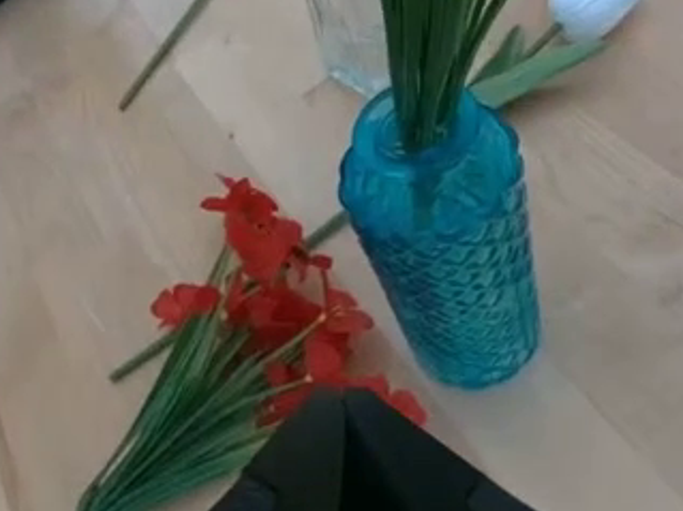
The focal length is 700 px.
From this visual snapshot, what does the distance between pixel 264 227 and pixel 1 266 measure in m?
0.202

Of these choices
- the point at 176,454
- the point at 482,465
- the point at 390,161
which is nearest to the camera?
the point at 390,161

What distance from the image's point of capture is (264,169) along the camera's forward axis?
1.266 feet

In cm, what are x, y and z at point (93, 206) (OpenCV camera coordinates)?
(-15.1, -3.0, 41.0)

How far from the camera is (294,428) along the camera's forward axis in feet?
0.283

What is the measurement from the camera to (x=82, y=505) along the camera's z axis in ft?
0.979

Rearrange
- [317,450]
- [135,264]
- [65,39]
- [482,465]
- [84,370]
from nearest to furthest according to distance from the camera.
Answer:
[317,450] < [482,465] < [84,370] < [135,264] < [65,39]

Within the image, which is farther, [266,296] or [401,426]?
[266,296]

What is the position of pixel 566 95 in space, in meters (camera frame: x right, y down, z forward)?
(0.109, -0.078, 0.354)

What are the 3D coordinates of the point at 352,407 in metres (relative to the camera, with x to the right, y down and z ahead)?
(0.001, 0.021, 0.095)

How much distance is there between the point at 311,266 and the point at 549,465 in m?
0.130

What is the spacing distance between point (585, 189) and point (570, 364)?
85 mm

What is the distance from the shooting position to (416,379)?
0.978 ft

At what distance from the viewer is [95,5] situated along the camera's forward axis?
524 millimetres

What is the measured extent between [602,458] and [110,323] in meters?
0.244

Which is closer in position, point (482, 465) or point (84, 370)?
point (482, 465)

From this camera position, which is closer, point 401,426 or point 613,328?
point 401,426

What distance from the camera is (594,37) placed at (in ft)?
1.163

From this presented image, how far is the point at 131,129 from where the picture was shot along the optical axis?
1.431 feet

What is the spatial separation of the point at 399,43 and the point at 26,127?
15.01 inches

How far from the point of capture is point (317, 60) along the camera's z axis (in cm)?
41.8

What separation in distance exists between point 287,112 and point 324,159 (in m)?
0.045

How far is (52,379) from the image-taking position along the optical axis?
352 mm
